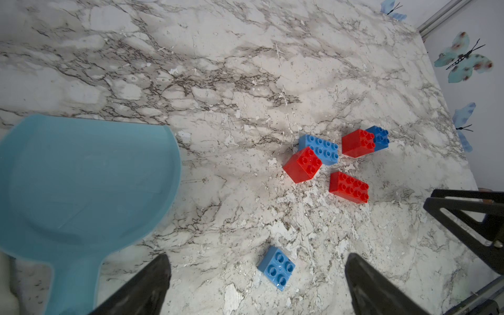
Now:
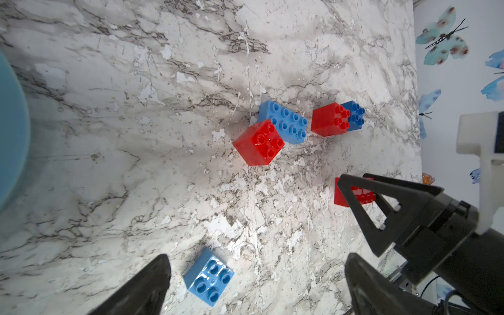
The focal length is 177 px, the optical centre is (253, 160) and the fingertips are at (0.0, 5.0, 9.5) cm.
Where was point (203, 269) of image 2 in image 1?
[272, 258]
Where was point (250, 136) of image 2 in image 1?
[294, 161]
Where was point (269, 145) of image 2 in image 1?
[310, 164]
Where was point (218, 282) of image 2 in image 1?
[284, 271]
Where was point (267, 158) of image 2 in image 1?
[310, 173]
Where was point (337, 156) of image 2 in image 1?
[370, 173]
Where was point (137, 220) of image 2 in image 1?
[227, 221]
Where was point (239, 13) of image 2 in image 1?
[278, 81]
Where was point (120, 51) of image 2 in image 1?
[214, 118]
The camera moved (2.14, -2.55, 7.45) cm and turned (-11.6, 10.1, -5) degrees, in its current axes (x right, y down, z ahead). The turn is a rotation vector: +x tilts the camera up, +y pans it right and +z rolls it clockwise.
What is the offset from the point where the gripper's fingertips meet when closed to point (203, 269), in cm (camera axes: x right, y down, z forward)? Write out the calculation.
Same point in image 1: (272, 258)
Lens distortion: small
Corrected for the turn = (272, 258) rotated by (11.6, -10.1, 5) degrees = (234, 215)
Shift in y = 215 - 269 = -54 px
Pixels from centre = 215 - 160 = 55 px
Depth = (focal length * move down - pixels from centre * move ahead) / shift = (177 * (-2.55) - 55 * 7.45) / (-54) = (-451.35 - 409.75) / (-54) = -861.1 / (-54) = 15.9 cm
Right of the camera ~ -4.5 cm
Down from the camera ~ 9.2 cm
Offset = (right, down, depth) - fingertips = (-4.5, 9.2, 15.9) - (0.0, 5.0, 9.5) = (-4.5, 4.2, 6.4) cm
Would the fingertips close on that exact spot? no
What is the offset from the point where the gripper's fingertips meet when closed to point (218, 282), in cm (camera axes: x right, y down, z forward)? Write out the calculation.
Same point in image 1: (284, 271)
Lens distortion: small
Corrected for the turn = (284, 271) rotated by (11.6, -10.1, 5) degrees = (244, 226)
Shift in y = 226 - 282 = -56 px
Pixels from centre = 226 - 160 = 66 px
Depth = (focal length * move down - pixels from centre * move ahead) / shift = (177 * (-2.55) - 66 * 7.45) / (-56) = (-451.35 - 491.7) / (-56) = -943.05 / (-56) = 16.8 cm
Right of the camera ~ -3.4 cm
Down from the camera ~ 10.9 cm
Offset = (right, down, depth) - fingertips = (-3.4, 10.9, 16.8) - (0.0, 5.0, 9.5) = (-3.4, 5.9, 7.3) cm
Would the fingertips close on that exact spot? no
